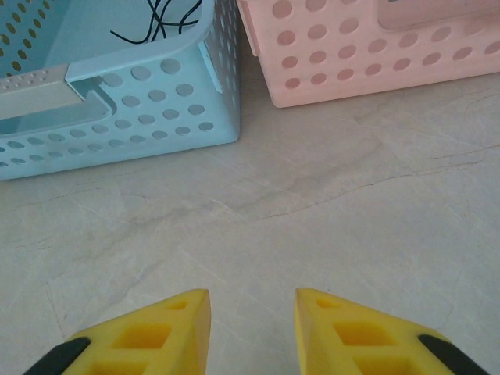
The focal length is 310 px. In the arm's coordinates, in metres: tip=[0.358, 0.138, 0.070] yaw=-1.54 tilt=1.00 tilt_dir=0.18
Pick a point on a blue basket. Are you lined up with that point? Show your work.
Blue basket: pixel (103, 95)
Where the gripper would land if lowered vertically: (279, 325)
Gap right in the image: about -0.067 m
Gap up in the image: about 0.094 m
Image right, in the arm's axes = (cos(yaw), sin(yaw)) = (cos(-1.54), sin(-1.54)) = (0.031, -1.000)
Image up, in the arm's axes = (-sin(yaw), cos(yaw)) = (1.000, 0.031)
Move = gap right * image right + gap up * image up = -0.067 * (0.031, -1.000) + 0.094 * (1.000, 0.031) = (0.092, 0.070) m
Target = tip + move = (0.358, 0.138) + (0.092, 0.070) = (0.450, 0.208) m
Length of the move = sqrt(0.092^2 + 0.070^2) = 0.116 m
Lined up (within 0.02 m)? 0.116 >= 0.02, so no
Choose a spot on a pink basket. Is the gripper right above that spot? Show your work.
Pink basket: pixel (322, 50)
Where the gripper would land if lowered vertically: (279, 325)
Gap right in the image: about 0.036 m
Gap up in the image: about 0.120 m
Image right, in the arm's axes = (cos(yaw), sin(yaw)) = (cos(-1.54), sin(-1.54)) = (0.031, -1.000)
Image up, in the arm's axes = (-sin(yaw), cos(yaw)) = (1.000, 0.031)
Move = gap right * image right + gap up * image up = 0.036 * (0.031, -1.000) + 0.120 * (1.000, 0.031) = (0.121, -0.032) m
Target = tip + move = (0.358, 0.138) + (0.121, -0.032) = (0.479, 0.106) m
Length of the move = sqrt(0.121^2 + (-0.032)^2) = 0.125 m
Lined up (within 0.02 m)? 0.125 >= 0.02, so no
